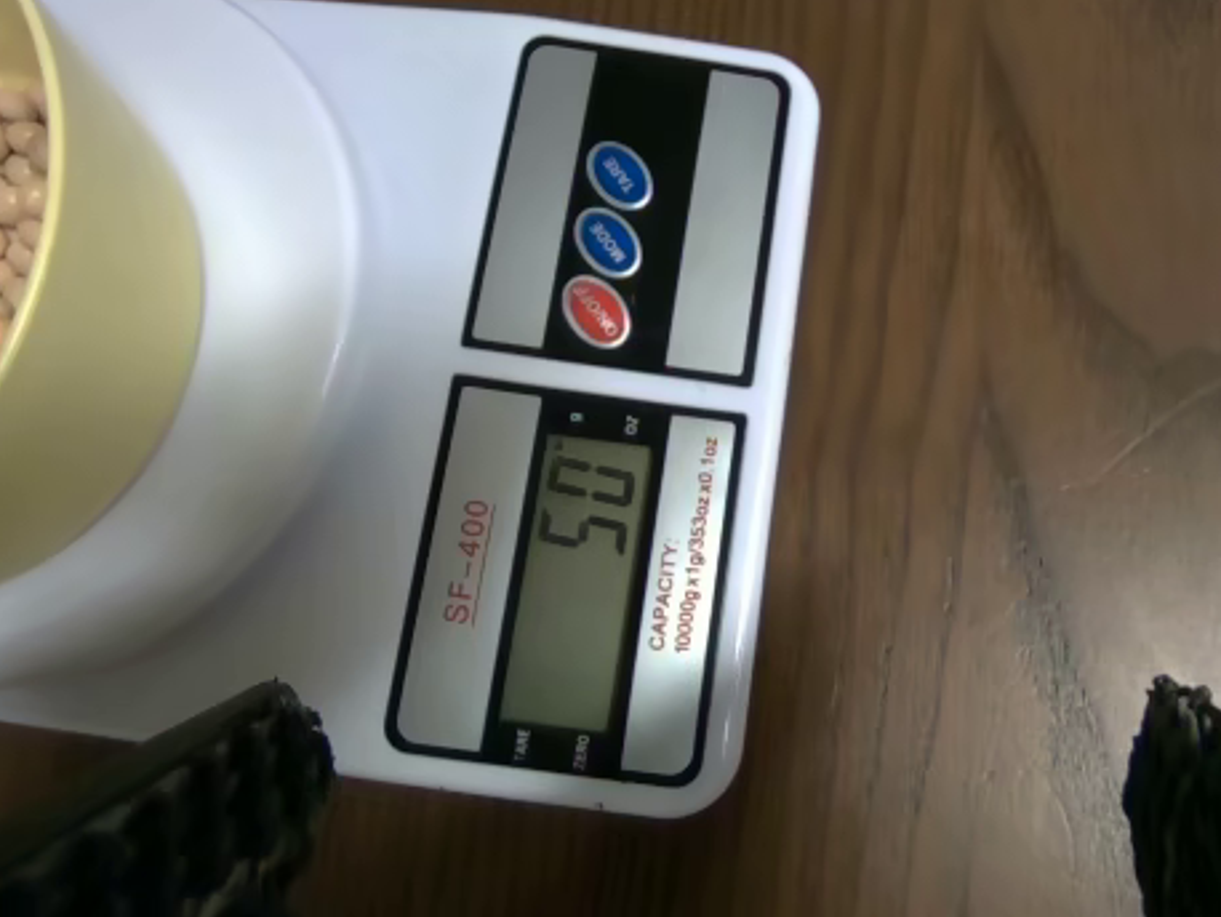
**Going by the photo, to move the white scale at x=435, y=529 to where the pale yellow bowl at x=54, y=438 is, would you go right or left?**
Left

**Relative position in the image: is the display right or left of the pale yellow bowl at x=54, y=438?**
Right

**From this view, does the display appear wider than 0.046 m? Return a boolean.**
False

